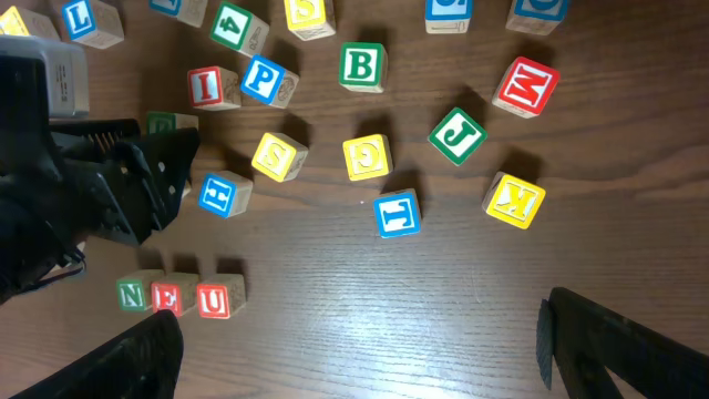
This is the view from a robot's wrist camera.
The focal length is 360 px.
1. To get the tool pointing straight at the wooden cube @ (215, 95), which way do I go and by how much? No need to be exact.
Move the gripper 4 in left and 1 in up.
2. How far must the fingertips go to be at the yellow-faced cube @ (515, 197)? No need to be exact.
It's 7 in.
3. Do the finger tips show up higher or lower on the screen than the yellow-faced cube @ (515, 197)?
In the picture, the finger tips appear lower than the yellow-faced cube @ (515, 197).
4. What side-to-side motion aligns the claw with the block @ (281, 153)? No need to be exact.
Close to 2 in left.
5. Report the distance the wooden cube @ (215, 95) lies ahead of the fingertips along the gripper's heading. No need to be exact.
Still 9 in.
